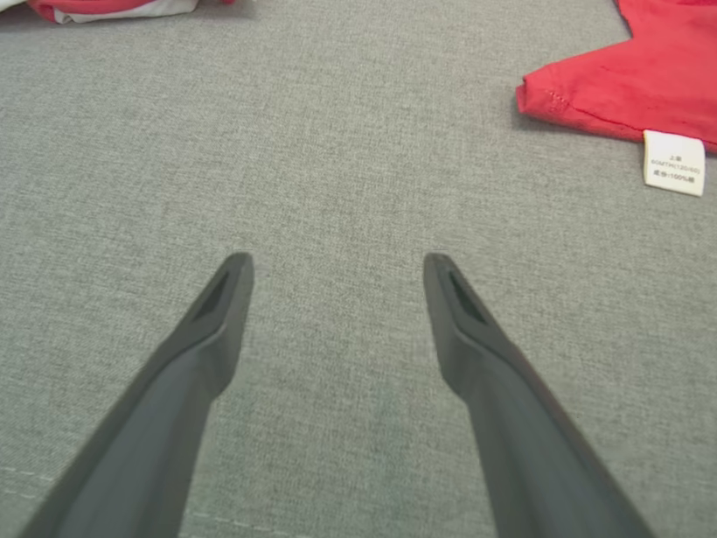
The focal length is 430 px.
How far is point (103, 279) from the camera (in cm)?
15.0
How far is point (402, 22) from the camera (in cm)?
24.9
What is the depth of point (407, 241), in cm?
16.2
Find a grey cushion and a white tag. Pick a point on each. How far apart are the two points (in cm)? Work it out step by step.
Grey cushion: pixel (12, 210), depth: about 16.3 cm
White tag: pixel (672, 153), depth: about 18.4 cm
Offset across the image: about 27.6 cm
Depth offset = 18.4 - 16.3 = 2.1 cm
Distance = sqrt(offset across the image^2 + depth offset^2) = sqrt(27.6^2 + 2.1^2) = 27.7 cm
